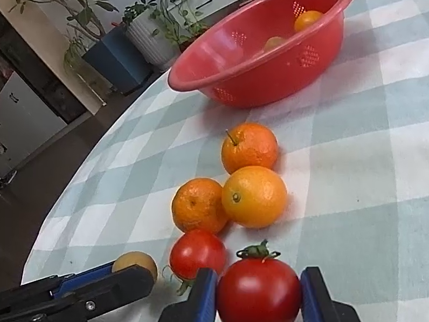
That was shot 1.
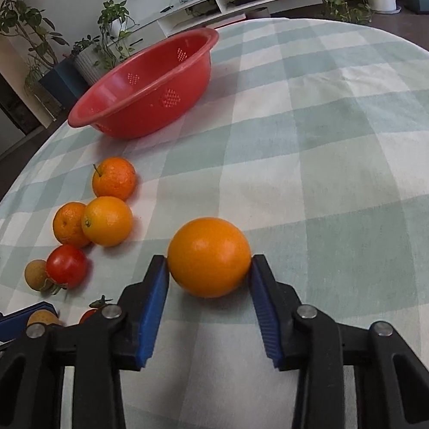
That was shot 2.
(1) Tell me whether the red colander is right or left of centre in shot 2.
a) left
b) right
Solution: a
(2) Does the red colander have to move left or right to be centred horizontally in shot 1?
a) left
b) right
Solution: a
